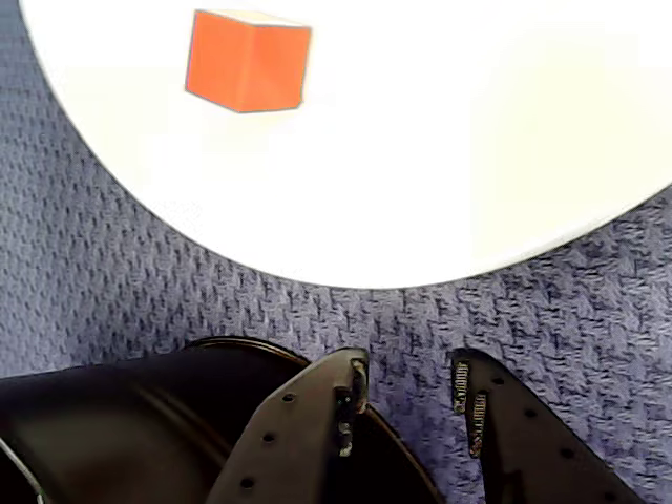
Question: depth from camera for the point at 641,414
Give it in cm.
Answer: approximately 12.0 cm

Question: please estimate depth for the point at 633,419
Give it in cm.
Answer: approximately 12.1 cm

